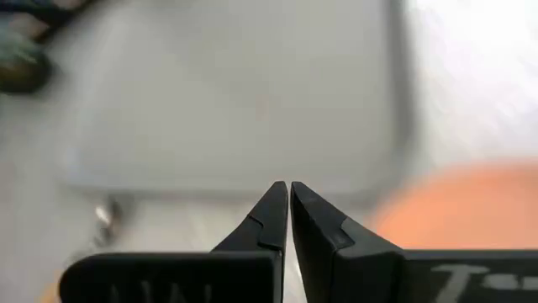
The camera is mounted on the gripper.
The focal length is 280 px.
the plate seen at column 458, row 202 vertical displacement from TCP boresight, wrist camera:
Down by 5 cm.
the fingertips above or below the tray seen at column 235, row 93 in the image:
Below.
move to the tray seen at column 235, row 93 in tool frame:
Left by 5 cm; up by 1 cm; forward by 23 cm.
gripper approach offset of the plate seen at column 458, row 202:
8 cm.
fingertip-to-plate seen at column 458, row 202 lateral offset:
Right by 13 cm.
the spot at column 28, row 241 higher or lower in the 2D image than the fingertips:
Lower.
